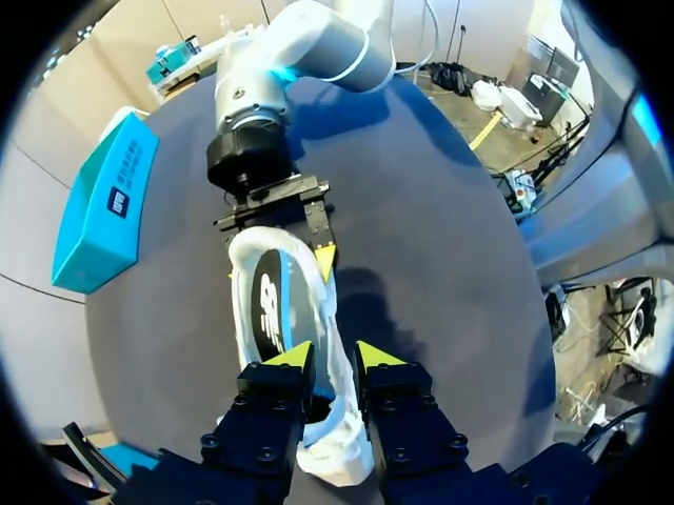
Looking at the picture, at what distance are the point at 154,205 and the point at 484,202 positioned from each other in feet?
1.95

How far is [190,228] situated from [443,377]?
16.55 inches

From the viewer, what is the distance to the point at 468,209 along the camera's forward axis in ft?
0.88

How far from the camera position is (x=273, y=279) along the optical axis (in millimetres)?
153

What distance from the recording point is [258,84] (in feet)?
0.62

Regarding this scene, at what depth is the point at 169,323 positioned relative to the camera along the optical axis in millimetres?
264

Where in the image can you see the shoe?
(265, 314)

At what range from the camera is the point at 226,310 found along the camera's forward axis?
0.26 metres

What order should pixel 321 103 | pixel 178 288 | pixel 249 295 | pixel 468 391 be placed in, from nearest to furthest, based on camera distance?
pixel 249 295
pixel 468 391
pixel 178 288
pixel 321 103

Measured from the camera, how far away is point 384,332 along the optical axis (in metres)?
0.24

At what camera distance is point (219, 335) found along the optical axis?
0.25 meters

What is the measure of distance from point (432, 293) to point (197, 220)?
35.8 centimetres

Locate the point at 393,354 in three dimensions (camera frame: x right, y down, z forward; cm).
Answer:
(6.6, 10.9, 23.0)

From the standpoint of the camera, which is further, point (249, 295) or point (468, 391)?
point (468, 391)

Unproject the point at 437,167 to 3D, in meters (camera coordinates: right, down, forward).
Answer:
(0.154, -0.136, 0.292)

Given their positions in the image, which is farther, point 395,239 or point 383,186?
point 383,186

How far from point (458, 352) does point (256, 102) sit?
0.37 m

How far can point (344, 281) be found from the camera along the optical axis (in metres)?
0.26
